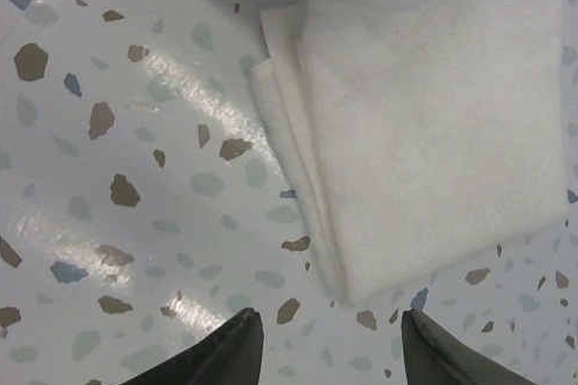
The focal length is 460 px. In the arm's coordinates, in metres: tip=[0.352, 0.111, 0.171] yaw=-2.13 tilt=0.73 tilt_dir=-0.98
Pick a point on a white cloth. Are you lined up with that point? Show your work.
White cloth: pixel (415, 128)
Where the gripper would land if lowered vertically: (245, 234)
Gap right in the picture ≈ 0.101 m
Gap up in the picture ≈ 0.065 m
Picture right, in the arm's axes = (cos(yaw), sin(yaw)) = (cos(-2.13), sin(-2.13)) = (-0.531, -0.848)
Picture up, in the arm's axes = (-sin(yaw), cos(yaw)) = (0.848, -0.531)
Move = gap right * picture right + gap up * picture up = 0.101 * (-0.531, -0.848) + 0.065 * (0.848, -0.531) = (0.001, -0.120) m
Goal = tip + move = (0.352, 0.111) + (0.001, -0.120) = (0.353, -0.009) m
Length of the move = sqrt(0.001^2 + (-0.120)^2) = 0.120 m
Lined up (within 0.02 m)? 0.120 >= 0.02, so no
